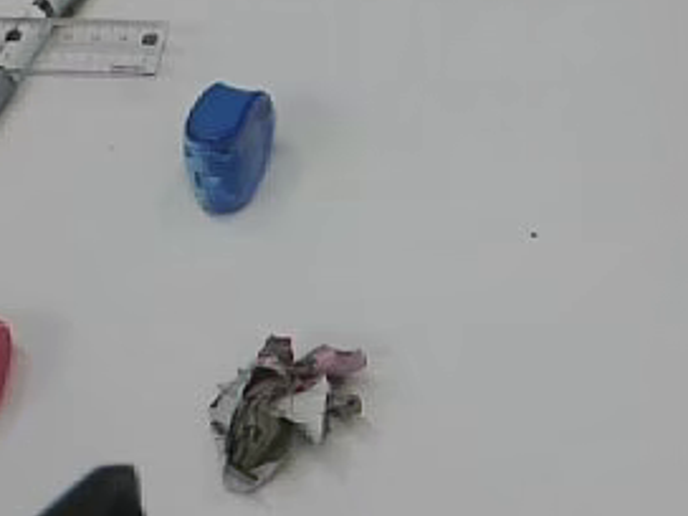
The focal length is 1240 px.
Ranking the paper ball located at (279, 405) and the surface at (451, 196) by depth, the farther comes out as the surface at (451, 196).
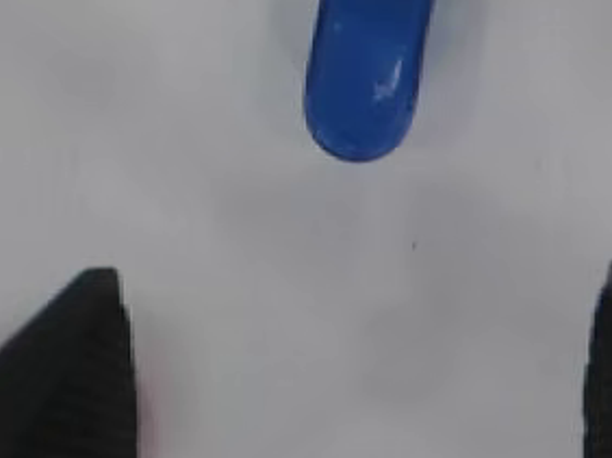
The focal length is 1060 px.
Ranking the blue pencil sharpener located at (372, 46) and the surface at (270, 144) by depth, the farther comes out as the surface at (270, 144).
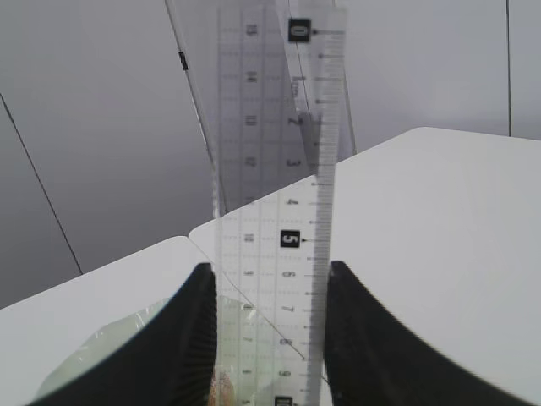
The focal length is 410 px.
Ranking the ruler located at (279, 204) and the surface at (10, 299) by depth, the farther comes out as the surface at (10, 299).
